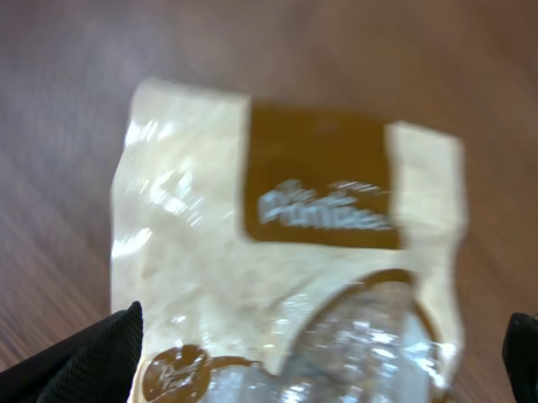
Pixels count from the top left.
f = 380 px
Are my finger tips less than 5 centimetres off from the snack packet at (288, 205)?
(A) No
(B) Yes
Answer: A
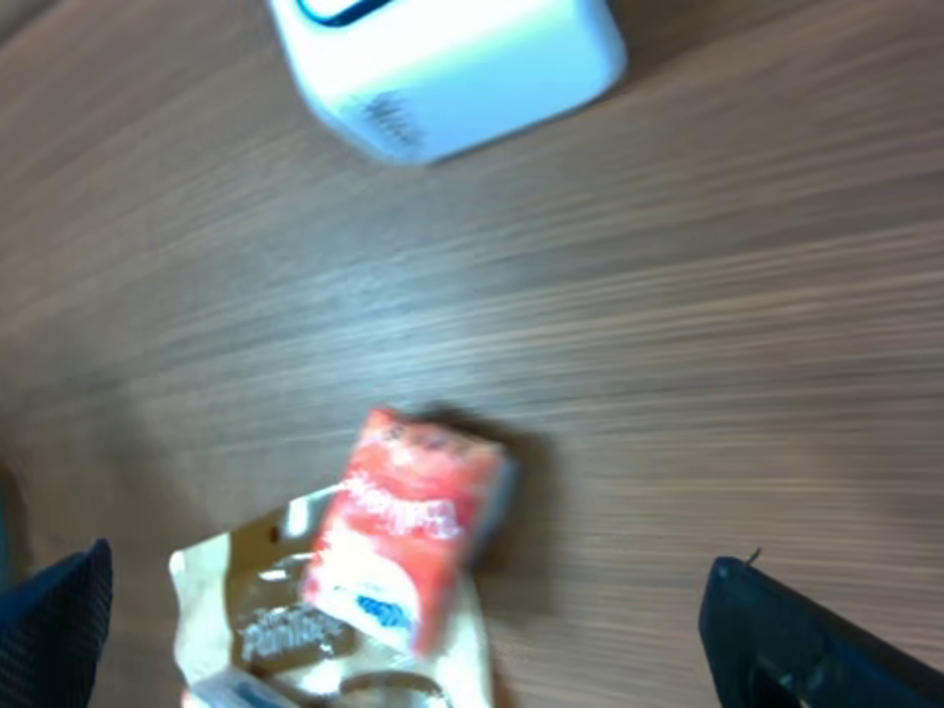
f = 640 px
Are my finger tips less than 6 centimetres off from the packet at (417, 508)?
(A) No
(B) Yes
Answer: A
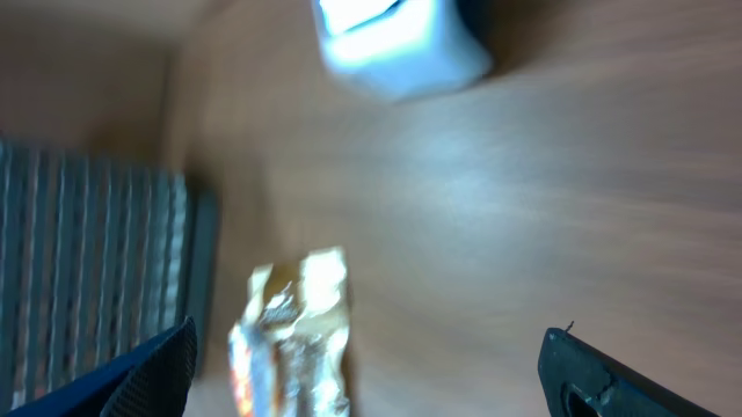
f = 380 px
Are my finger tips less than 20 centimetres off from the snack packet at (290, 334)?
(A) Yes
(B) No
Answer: B
